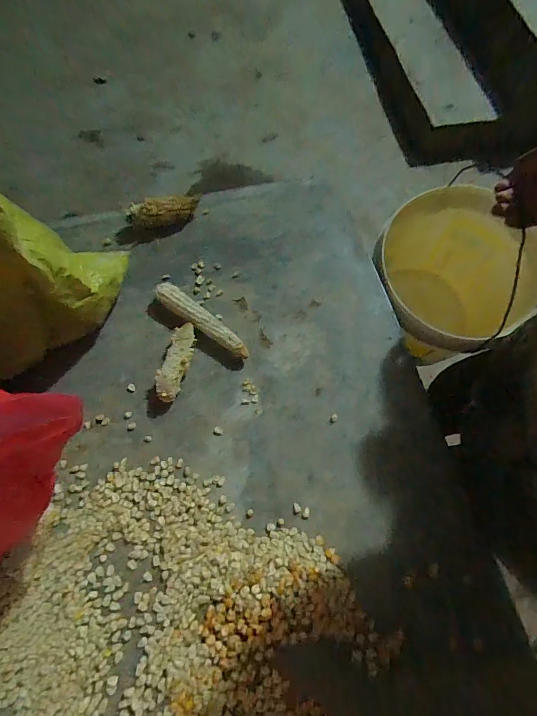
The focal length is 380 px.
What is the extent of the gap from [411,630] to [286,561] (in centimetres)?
14.5

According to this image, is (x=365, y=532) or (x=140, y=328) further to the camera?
(x=140, y=328)

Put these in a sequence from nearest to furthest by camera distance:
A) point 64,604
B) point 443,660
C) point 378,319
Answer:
1. point 443,660
2. point 64,604
3. point 378,319

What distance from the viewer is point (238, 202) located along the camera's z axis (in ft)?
2.151

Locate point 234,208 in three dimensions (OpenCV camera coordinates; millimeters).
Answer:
(-58, -257, 653)

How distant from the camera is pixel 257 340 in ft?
1.788

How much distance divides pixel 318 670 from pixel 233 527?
16.5 centimetres

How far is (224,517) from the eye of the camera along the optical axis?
458 millimetres

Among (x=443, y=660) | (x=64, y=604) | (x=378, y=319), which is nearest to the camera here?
(x=443, y=660)

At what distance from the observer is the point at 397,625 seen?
405 millimetres

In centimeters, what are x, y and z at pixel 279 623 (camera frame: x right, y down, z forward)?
(1.1, 28.7, 41.3)

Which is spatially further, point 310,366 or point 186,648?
point 310,366

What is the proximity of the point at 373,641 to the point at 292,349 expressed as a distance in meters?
0.349

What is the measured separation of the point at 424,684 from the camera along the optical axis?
0.380 metres

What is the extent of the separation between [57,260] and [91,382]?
0.574 ft

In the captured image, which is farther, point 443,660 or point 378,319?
point 378,319

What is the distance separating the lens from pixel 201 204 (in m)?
0.651

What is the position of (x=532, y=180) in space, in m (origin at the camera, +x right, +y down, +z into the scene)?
(0.295, -0.199, 0.424)

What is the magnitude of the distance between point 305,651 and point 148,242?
60.4 centimetres

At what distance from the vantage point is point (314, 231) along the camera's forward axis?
62.9cm

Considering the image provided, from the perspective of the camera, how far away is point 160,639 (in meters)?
0.413

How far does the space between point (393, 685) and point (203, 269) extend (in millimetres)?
567

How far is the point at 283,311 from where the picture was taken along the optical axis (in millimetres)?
572
